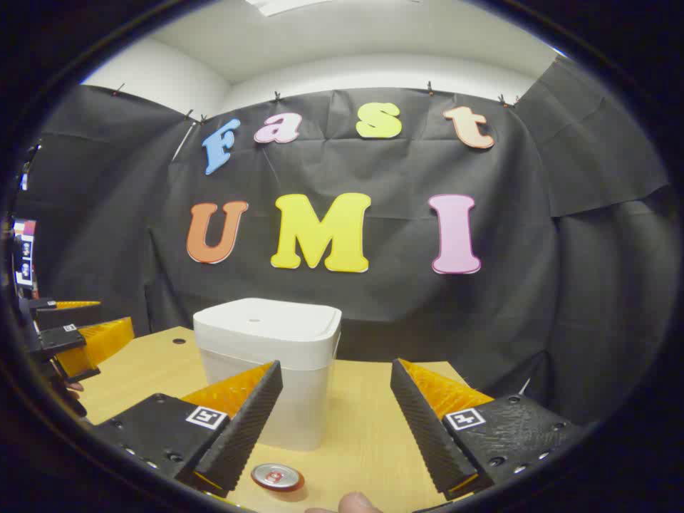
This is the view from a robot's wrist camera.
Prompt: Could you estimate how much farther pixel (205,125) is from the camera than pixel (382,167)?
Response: 0.194 metres.

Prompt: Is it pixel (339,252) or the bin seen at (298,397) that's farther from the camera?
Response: Pixel (339,252).

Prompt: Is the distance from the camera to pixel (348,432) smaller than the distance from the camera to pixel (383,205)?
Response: Yep.

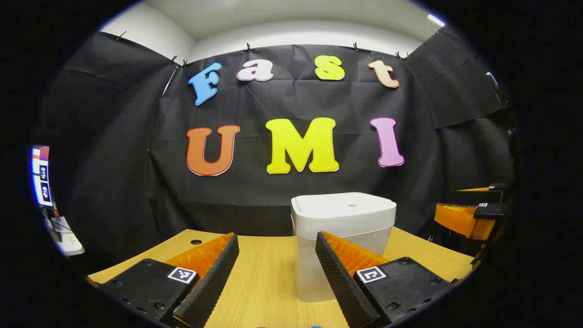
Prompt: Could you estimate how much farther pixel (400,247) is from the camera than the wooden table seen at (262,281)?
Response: 0.099 metres.

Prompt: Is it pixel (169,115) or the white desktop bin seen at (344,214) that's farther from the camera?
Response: Pixel (169,115).

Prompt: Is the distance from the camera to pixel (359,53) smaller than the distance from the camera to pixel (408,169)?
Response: Nope.

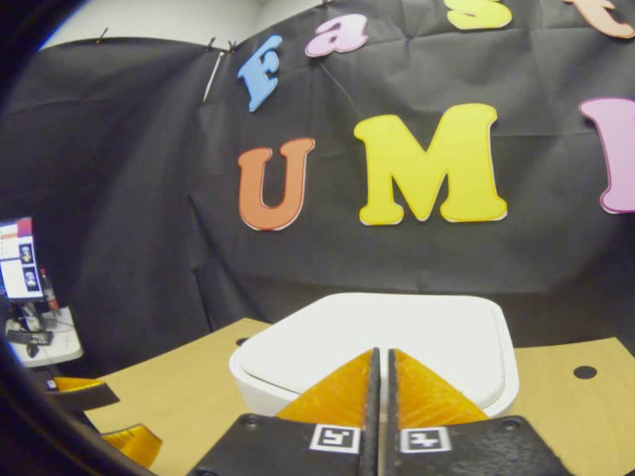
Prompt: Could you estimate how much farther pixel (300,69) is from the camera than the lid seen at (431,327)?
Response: 0.577 metres.

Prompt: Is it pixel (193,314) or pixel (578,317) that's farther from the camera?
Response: Pixel (193,314).

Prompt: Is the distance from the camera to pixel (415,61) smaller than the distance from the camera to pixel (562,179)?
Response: Nope.

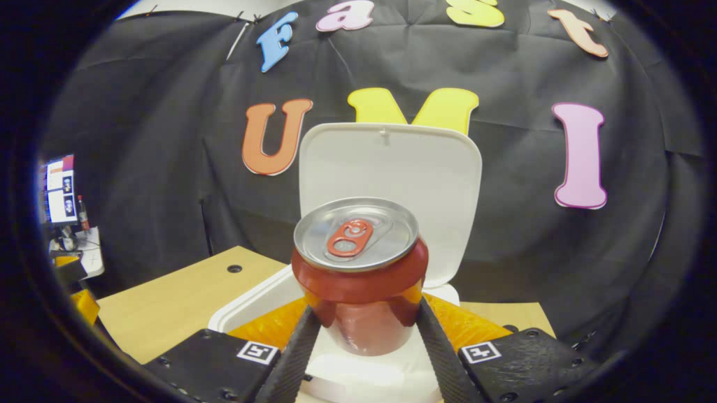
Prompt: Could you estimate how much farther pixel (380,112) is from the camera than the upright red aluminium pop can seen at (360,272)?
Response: 0.475 metres.

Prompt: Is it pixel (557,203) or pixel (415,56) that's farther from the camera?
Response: Pixel (415,56).

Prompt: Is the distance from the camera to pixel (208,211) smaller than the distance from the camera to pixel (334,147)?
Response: Nope.

